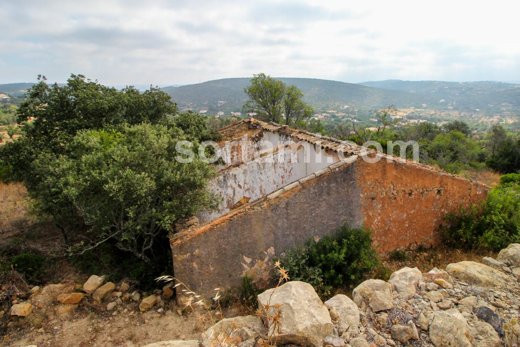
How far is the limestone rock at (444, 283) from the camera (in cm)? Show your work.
Endpoints: (435, 278), (452, 288)
Real span: about 35.1 cm
Apparent span = sqrt((452 - 435)^2 + (288 - 278)^2) = 20 px
Focal length: about 280 px
Depth = focal length * real span / apparent span = 280 * 35.1 / 20 = 491.4 cm
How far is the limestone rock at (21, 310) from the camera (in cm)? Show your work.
Endpoints: (10, 308), (32, 310)
Real span: about 38.6 cm
Apparent span = sqrt((32 - 10)^2 + (310 - 308)^2) = 22 px
Depth = focal length * real span / apparent span = 280 * 38.6 / 22 = 491.3 cm
